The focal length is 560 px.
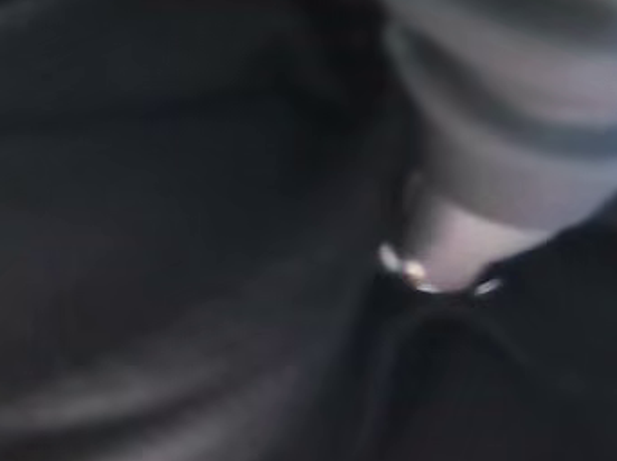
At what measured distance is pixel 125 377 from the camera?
0.115 meters

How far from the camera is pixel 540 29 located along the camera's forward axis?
102mm

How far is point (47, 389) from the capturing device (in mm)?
114

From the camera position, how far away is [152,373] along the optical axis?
0.116 meters

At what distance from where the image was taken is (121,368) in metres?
0.115

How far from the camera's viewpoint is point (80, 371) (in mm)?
114
